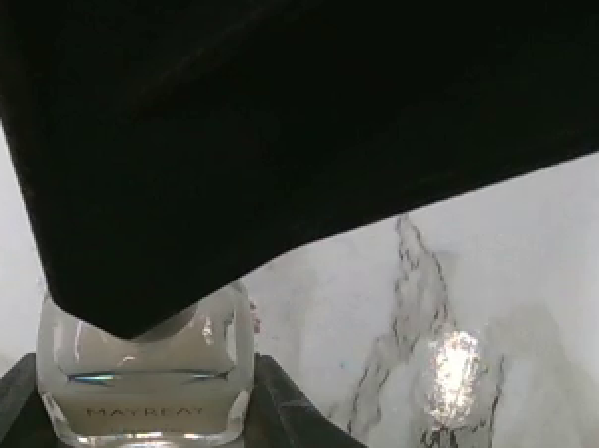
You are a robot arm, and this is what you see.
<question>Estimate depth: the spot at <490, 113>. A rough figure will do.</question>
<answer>About 7 cm from the camera.</answer>
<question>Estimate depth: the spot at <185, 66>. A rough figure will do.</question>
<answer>About 6 cm from the camera.</answer>
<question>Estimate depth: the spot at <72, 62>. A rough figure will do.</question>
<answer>About 6 cm from the camera.</answer>
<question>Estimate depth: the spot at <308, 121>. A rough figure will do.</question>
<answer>About 7 cm from the camera.</answer>
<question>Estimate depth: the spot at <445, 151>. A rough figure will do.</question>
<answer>About 7 cm from the camera.</answer>
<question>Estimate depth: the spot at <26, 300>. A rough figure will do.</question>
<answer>About 16 cm from the camera.</answer>
